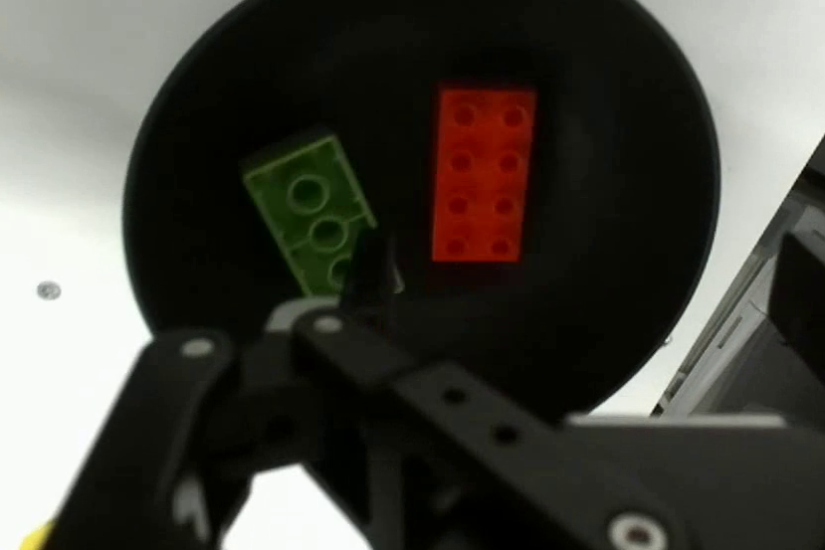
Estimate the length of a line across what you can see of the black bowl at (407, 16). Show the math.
Actual size: about 16.3 cm
Edges: (158, 97), (714, 222)
Size in the image = sqrt((714 - 158)^2 + (222 - 97)^2) = 570 px
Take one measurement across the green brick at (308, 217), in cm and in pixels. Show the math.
Actual size: about 3.1 cm
Edges: (272, 236), (360, 192)
Size in the image = sqrt((360 - 272)^2 + (236 - 192)^2) = 98 px
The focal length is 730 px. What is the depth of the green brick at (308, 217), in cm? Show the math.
Distance = focal length * actual size / size in the image = 730 * 3.1 / 98 = 23.1 cm
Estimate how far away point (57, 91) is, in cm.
23.4
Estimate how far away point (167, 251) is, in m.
0.20
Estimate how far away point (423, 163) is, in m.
0.26
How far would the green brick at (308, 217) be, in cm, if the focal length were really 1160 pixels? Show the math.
Distance = focal length * actual size / size in the image = 1160 * 3.1 / 98 = 36.7 cm
